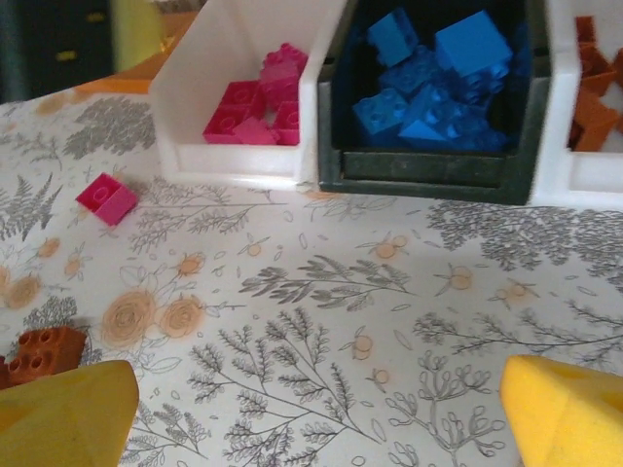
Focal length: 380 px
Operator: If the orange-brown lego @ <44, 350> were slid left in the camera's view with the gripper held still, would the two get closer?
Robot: no
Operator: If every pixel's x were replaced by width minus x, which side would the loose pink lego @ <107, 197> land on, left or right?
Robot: right
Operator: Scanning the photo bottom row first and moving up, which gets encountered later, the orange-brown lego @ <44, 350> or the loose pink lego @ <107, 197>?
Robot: the loose pink lego
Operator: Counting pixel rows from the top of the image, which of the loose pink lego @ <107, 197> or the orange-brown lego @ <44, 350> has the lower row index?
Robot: the loose pink lego
